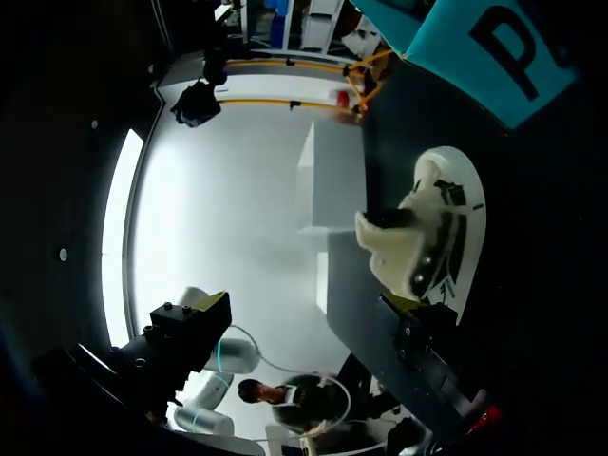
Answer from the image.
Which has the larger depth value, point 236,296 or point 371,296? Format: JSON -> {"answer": "point 236,296"}
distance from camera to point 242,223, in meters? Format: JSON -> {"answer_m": 1.66}
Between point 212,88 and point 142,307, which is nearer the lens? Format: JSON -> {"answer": "point 212,88"}
